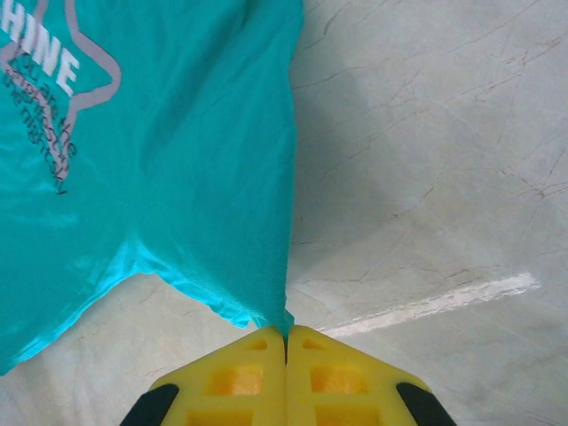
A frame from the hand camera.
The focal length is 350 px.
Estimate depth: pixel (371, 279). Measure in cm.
20.0
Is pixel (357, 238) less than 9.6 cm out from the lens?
No.
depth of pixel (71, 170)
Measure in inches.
11.6
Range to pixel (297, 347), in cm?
7.7
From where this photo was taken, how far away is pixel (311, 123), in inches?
7.8
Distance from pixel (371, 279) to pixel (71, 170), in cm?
26.1
